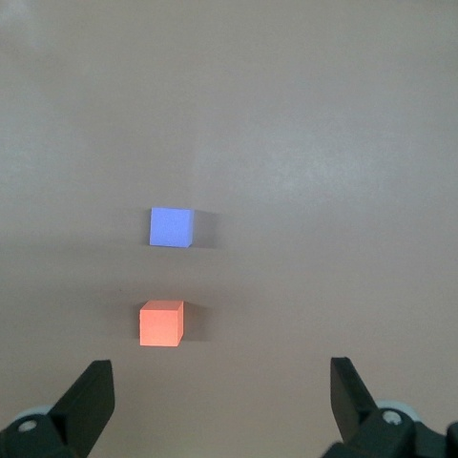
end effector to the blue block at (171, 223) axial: 421 millimeters.
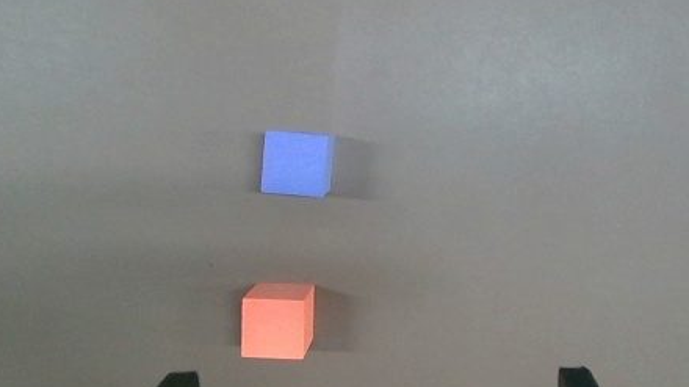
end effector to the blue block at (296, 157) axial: 422 millimeters.
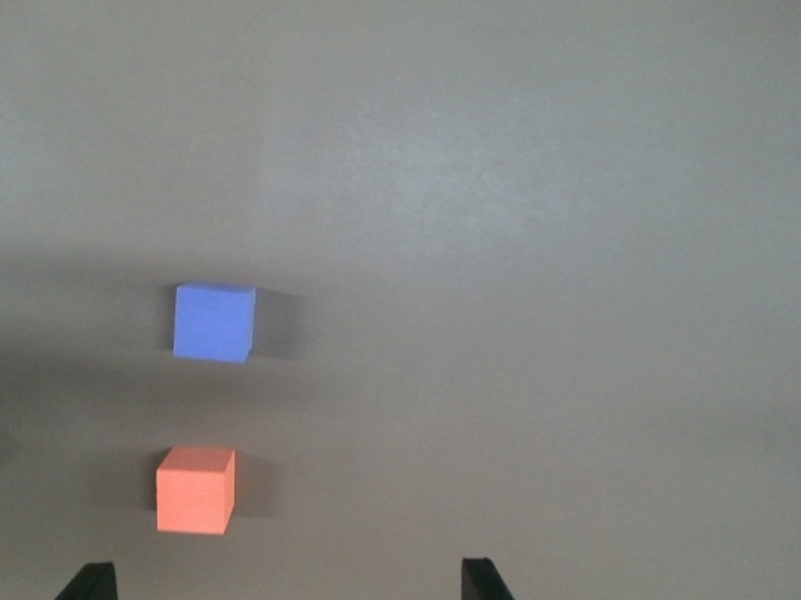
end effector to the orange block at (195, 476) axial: 357 millimeters.
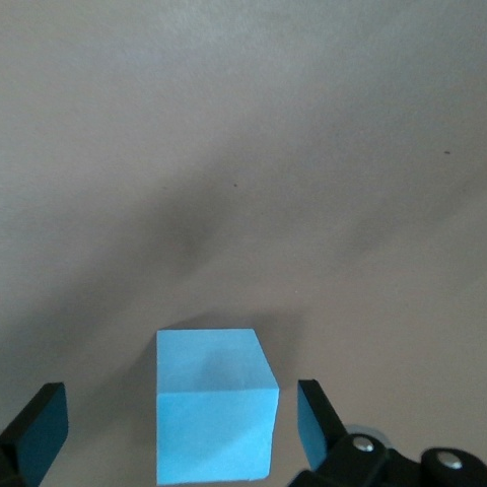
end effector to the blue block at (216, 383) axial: 23 millimeters.
